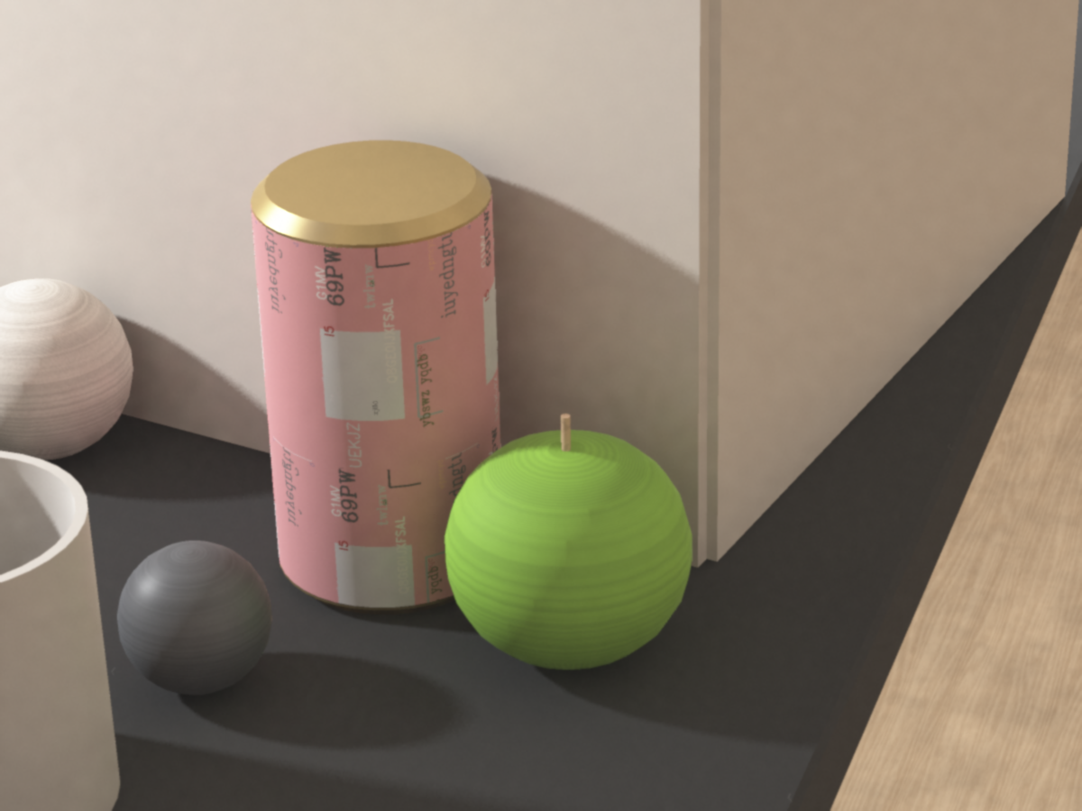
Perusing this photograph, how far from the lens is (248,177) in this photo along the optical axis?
0.825 metres

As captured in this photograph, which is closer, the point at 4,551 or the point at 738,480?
the point at 4,551

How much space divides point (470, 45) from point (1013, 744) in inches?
52.57

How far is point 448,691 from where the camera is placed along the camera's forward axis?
2.461ft

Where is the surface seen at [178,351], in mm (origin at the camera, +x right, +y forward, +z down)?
(-115, 870, -17)

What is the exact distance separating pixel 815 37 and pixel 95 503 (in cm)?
26.1

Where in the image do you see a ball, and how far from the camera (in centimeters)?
[194,617], 72.6 centimeters

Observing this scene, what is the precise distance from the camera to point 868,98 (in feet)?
2.730

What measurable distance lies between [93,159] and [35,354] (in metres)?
0.065

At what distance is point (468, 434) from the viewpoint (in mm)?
766

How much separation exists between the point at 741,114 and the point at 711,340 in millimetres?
65

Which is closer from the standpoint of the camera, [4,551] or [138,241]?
[4,551]

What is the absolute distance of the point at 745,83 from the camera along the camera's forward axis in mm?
749

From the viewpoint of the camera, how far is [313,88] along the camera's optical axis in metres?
0.798

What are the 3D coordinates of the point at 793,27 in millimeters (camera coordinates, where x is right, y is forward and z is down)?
(70, 769, -106)

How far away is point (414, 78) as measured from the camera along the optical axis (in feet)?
2.552

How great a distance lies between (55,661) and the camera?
66.8 cm
